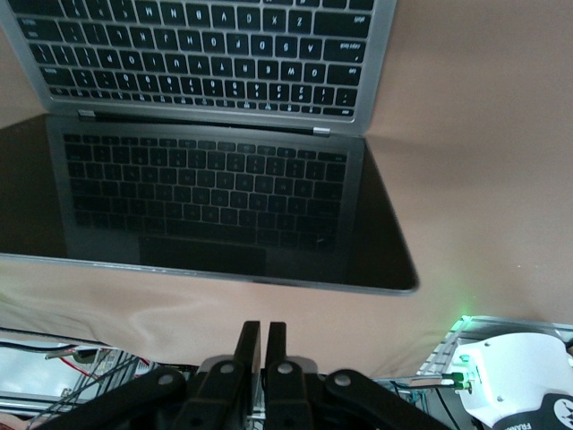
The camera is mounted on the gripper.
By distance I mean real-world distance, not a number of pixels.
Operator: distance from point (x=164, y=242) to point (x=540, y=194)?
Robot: 0.370 m
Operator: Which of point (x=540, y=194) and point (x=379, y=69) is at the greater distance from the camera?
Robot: point (x=540, y=194)
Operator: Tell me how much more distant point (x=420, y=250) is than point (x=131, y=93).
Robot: 0.121 m
